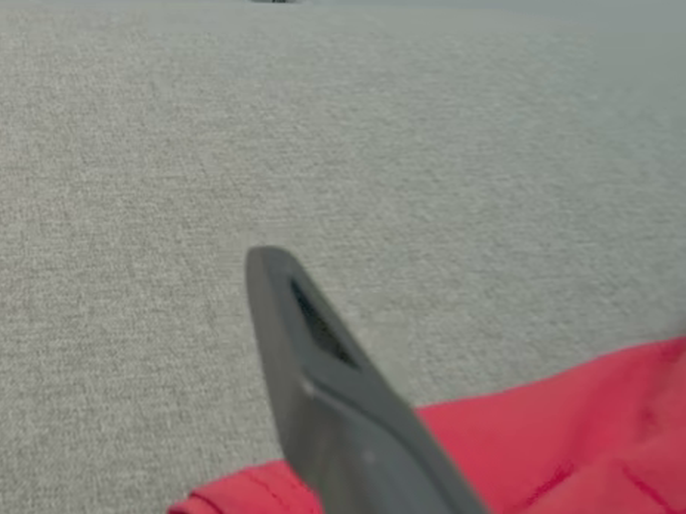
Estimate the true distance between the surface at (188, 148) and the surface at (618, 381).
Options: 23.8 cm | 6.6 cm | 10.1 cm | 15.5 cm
15.5 cm

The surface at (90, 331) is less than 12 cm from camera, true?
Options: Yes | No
No

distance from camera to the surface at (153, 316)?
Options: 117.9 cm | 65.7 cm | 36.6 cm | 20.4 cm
20.4 cm

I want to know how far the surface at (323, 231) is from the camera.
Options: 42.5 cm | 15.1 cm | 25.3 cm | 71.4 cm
25.3 cm

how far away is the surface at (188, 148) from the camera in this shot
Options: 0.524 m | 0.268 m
0.268 m

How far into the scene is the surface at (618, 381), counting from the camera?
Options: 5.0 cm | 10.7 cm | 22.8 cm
22.8 cm

